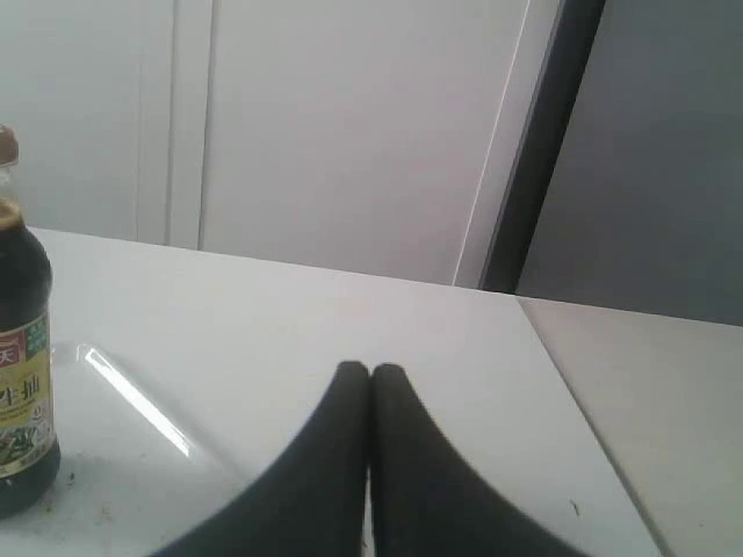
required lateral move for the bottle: left
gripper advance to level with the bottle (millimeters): 177
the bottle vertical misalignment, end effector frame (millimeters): down by 151
